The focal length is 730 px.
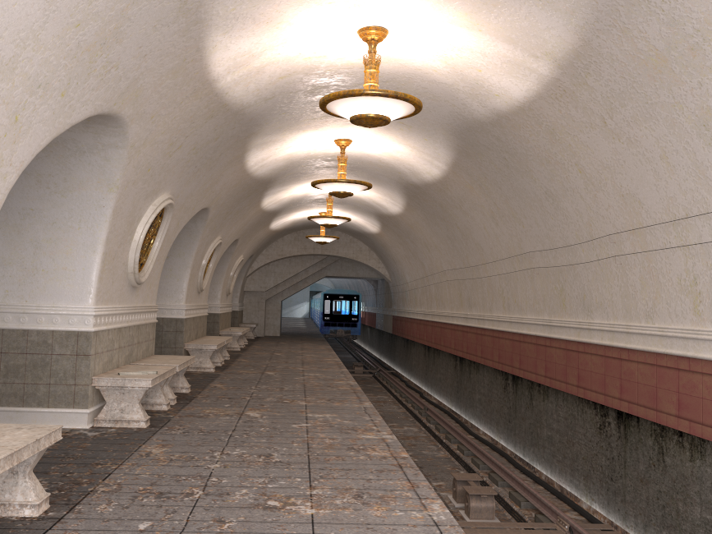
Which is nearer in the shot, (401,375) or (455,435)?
(455,435)

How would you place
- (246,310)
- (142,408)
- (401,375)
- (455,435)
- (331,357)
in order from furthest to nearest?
1. (246,310)
2. (401,375)
3. (331,357)
4. (455,435)
5. (142,408)

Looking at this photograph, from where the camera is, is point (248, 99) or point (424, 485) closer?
point (424, 485)

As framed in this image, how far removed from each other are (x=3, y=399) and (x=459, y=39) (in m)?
5.75

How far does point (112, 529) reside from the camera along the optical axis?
13.8 ft

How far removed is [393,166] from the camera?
43.3 feet

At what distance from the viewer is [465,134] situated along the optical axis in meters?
9.62

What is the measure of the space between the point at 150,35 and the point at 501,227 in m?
7.25

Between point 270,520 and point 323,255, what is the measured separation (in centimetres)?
2265

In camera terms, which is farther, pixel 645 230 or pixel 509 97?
pixel 509 97

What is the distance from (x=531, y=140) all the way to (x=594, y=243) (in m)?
1.38

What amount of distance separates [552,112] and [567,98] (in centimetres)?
46

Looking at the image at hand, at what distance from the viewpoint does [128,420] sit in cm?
745

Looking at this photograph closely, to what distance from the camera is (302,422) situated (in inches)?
322

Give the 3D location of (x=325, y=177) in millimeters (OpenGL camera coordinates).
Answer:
(-649, 1901, -15472)

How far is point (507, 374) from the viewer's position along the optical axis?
1255 cm

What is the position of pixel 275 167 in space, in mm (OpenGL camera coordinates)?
(-1444, 1790, -12993)

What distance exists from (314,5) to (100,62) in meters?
2.08

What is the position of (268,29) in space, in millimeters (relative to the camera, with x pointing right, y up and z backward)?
(-792, 2156, -6559)

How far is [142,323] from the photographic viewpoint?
965cm

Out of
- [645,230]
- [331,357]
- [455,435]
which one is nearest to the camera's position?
[645,230]

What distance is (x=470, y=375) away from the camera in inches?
599

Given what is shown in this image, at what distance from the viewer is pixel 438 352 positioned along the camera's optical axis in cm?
1860
